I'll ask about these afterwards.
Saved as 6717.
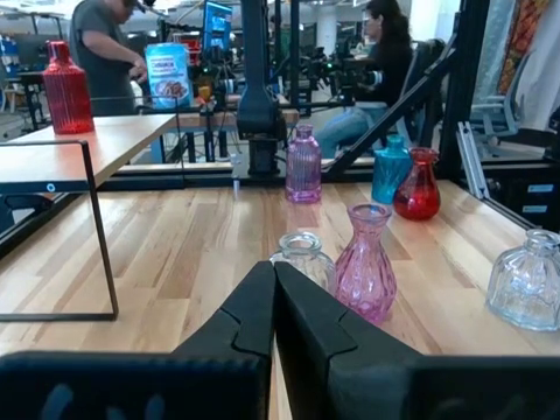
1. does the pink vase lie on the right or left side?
Right.
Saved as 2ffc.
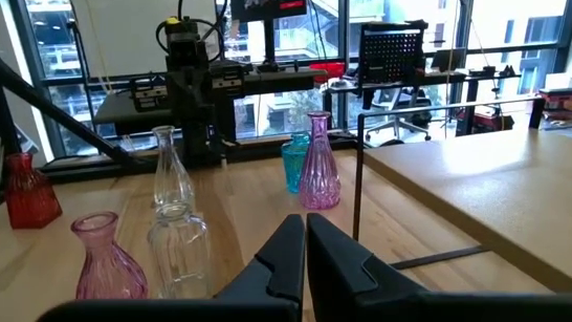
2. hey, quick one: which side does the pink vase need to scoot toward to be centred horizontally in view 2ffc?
Right.
